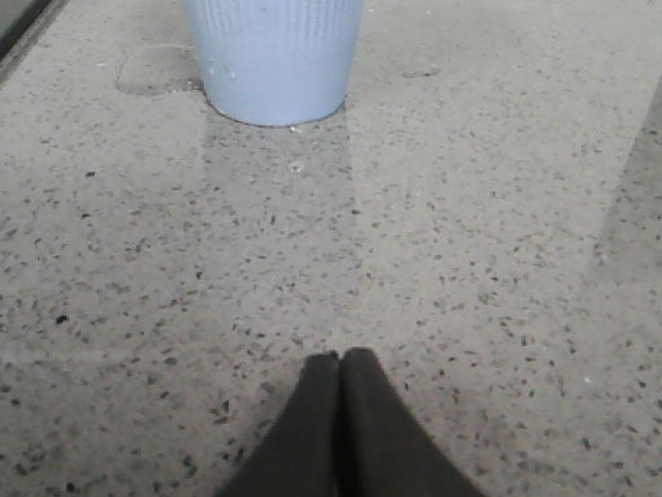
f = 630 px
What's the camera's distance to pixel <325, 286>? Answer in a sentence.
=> Along the camera's viewing axis, pixel <325, 286> is 17 cm out.
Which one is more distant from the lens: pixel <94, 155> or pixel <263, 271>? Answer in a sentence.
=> Comparing pixel <263, 271> and pixel <94, 155>, the more distant object is pixel <94, 155>.
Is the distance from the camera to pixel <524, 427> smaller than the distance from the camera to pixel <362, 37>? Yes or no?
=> yes
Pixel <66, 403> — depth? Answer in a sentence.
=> Pixel <66, 403> sits 14 cm from the camera.
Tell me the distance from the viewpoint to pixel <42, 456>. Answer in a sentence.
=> The distance from the camera to pixel <42, 456> is 13 cm.
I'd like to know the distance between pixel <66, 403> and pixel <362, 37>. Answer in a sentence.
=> The distance of pixel <66, 403> from pixel <362, 37> is about 23 cm.
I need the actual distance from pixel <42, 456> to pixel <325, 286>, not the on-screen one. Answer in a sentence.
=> Taking depth into account, pixel <42, 456> and pixel <325, 286> are 8 cm apart.
